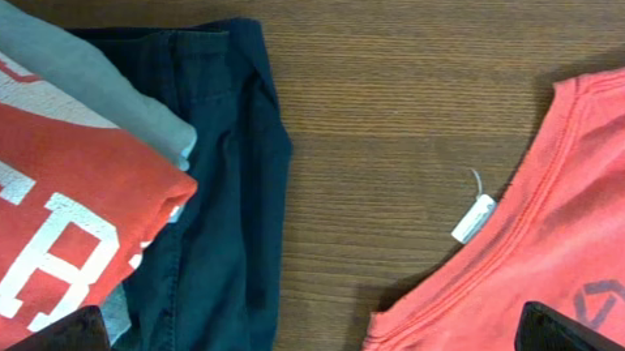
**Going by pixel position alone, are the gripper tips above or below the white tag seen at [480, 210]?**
below

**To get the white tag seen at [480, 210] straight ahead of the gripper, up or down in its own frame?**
down

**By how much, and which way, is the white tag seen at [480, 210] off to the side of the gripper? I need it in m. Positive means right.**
0.102

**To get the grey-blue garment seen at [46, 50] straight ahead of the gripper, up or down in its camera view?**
up

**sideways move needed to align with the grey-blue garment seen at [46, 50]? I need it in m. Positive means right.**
-0.134

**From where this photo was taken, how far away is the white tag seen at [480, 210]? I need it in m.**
0.261

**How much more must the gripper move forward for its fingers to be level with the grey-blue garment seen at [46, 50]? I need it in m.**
0.145

